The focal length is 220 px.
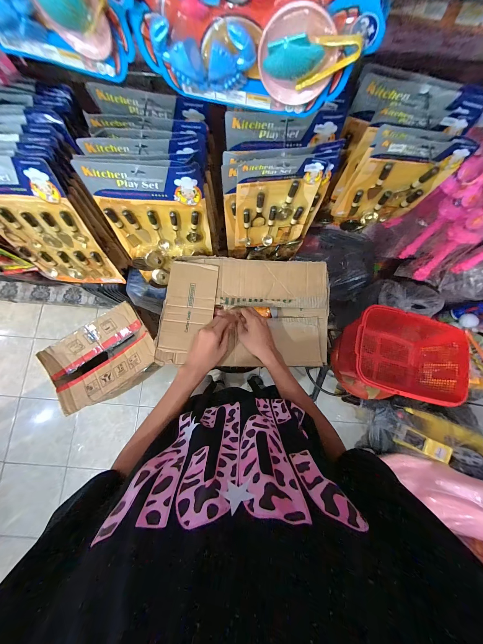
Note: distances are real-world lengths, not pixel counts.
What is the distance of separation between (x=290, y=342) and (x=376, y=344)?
1.869ft

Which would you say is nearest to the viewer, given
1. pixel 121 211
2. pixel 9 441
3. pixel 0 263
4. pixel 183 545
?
pixel 183 545

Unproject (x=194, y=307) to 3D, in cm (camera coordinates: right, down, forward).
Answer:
(-13.6, -4.2, 64.2)

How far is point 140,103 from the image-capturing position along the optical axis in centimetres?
52.7

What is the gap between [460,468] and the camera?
1035mm

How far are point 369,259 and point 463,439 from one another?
1005 millimetres

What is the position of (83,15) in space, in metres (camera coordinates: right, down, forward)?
(-0.181, -0.351, 0.256)

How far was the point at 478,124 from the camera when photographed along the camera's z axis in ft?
1.768

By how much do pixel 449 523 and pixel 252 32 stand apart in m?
1.788

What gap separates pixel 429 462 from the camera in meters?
1.120

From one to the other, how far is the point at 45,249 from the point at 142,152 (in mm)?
473

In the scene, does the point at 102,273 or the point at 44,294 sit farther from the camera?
the point at 44,294

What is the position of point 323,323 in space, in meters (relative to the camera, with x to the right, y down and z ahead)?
(0.235, 0.005, 0.638)

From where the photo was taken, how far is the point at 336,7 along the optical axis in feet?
0.728

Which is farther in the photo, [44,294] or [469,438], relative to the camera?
[44,294]

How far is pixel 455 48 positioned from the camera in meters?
0.516

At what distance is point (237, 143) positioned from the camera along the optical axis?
55.9cm

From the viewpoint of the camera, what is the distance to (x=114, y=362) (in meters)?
0.997

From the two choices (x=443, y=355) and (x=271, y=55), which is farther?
(x=443, y=355)

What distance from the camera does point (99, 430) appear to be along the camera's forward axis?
1516 mm

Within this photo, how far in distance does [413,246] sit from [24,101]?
1205 mm

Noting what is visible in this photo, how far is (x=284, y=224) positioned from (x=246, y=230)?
4.71 inches

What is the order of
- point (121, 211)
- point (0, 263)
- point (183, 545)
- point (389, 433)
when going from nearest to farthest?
point (183, 545) < point (121, 211) < point (0, 263) < point (389, 433)
